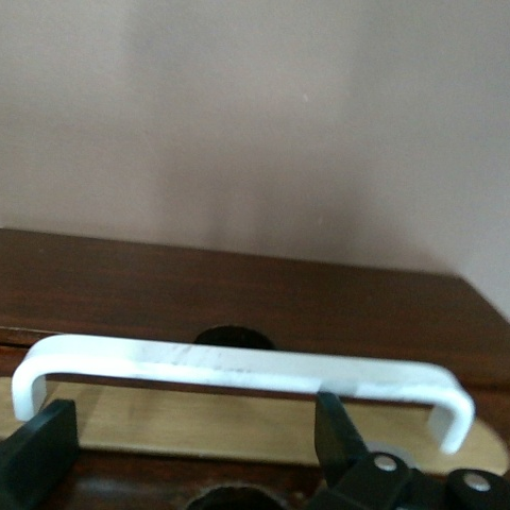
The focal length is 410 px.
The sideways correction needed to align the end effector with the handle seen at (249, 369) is 2 centimeters to the right.
